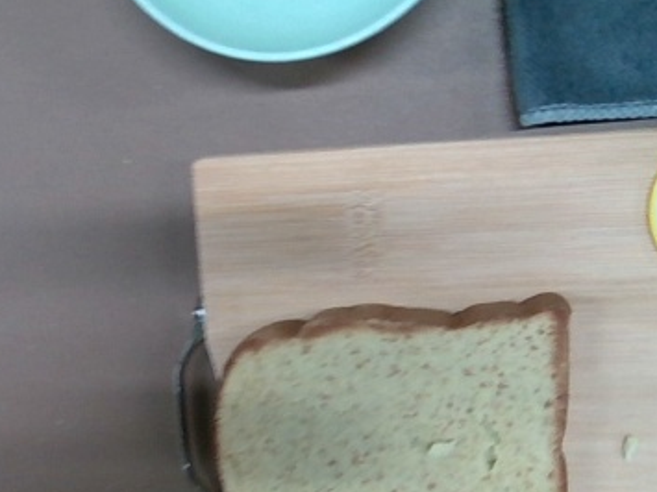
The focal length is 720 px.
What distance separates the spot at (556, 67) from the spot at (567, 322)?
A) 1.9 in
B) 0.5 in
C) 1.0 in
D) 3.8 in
D) 3.8 in
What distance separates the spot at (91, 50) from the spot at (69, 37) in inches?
0.4 in
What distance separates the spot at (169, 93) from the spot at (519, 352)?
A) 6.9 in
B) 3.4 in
A) 6.9 in
